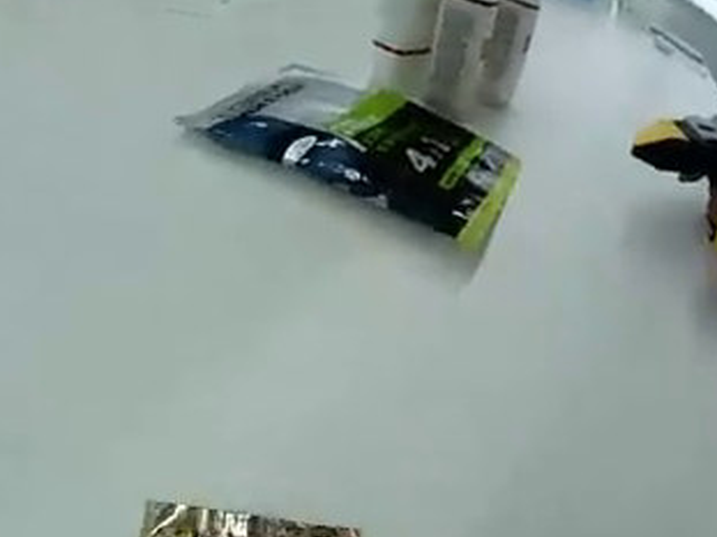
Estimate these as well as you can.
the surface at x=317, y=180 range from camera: 21.7 centimetres
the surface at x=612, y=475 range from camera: 14.7 centimetres
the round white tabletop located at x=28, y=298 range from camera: 14.7 centimetres
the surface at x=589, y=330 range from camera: 19.1 centimetres
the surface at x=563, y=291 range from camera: 20.3 centimetres
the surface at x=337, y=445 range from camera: 13.4 centimetres
